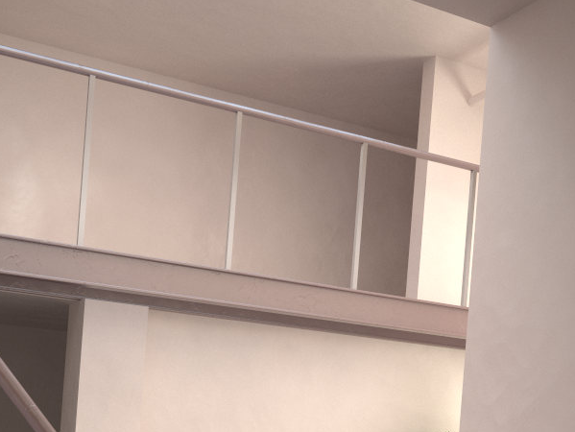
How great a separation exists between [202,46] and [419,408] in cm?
332

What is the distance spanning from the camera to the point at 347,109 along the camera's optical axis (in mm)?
8438

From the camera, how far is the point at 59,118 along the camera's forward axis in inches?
297

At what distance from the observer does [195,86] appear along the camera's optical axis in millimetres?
8131

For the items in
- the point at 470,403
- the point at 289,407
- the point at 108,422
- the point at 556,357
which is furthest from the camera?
the point at 289,407

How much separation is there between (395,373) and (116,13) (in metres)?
3.35

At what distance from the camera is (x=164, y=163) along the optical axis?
787 cm

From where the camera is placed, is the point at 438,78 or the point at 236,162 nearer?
the point at 236,162

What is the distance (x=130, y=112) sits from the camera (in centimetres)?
782

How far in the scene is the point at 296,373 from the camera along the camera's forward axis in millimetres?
6070

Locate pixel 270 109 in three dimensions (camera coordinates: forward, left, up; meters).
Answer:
(8.42, 0.16, 0.93)

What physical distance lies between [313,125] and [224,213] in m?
2.57

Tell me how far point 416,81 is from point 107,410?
3954mm

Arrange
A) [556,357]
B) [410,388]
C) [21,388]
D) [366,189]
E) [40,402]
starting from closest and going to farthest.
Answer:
[556,357], [21,388], [410,388], [40,402], [366,189]

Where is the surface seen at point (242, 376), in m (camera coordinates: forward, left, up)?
(5.89, 0.31, -1.08)

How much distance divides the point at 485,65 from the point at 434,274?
168 cm

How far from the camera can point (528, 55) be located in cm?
185

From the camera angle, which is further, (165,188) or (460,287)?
(165,188)

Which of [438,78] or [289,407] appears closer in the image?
[289,407]

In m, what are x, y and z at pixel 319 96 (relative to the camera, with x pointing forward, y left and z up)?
(8.18, -0.28, 1.02)

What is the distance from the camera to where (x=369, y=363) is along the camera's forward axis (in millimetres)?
6344

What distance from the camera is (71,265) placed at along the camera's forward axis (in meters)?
4.82

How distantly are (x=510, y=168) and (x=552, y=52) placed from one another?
22 centimetres
